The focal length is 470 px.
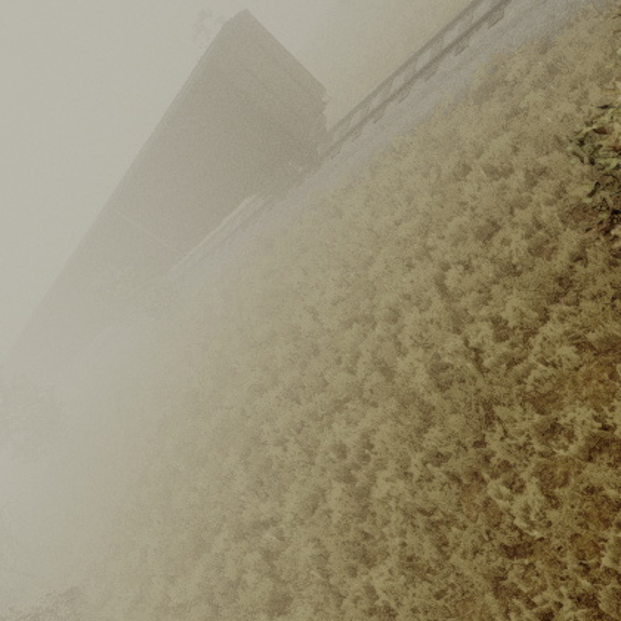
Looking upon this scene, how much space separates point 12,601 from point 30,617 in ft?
23.0

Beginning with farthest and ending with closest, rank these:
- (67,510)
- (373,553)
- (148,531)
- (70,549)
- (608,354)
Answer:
1. (67,510)
2. (70,549)
3. (148,531)
4. (373,553)
5. (608,354)

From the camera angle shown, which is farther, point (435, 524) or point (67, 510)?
point (67, 510)

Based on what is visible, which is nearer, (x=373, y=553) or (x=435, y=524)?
(x=435, y=524)

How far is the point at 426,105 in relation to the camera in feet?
43.0

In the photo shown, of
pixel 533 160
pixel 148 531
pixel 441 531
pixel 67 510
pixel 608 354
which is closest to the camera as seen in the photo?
pixel 608 354

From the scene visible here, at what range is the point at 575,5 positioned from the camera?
997cm

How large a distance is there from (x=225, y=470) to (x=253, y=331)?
15.4 feet

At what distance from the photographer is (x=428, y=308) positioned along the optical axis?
888 cm

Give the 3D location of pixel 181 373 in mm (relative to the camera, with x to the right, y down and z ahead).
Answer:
(-4850, 2413, 18122)

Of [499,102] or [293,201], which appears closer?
[499,102]

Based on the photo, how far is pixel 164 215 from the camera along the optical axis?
2062 centimetres

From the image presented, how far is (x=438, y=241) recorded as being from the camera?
915cm

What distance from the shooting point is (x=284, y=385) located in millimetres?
11324

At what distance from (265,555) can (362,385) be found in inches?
146

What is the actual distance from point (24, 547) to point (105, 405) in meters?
8.97

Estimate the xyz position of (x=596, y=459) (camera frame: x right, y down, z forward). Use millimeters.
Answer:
(3026, 1573, 4778)

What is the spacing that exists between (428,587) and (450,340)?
12.2 feet

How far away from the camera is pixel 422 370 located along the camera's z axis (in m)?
7.53

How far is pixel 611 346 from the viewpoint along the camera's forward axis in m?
5.70

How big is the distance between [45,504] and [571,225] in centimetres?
2618

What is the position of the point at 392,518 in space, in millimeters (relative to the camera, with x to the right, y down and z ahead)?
(1133, 2851, 6317)

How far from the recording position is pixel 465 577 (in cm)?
524
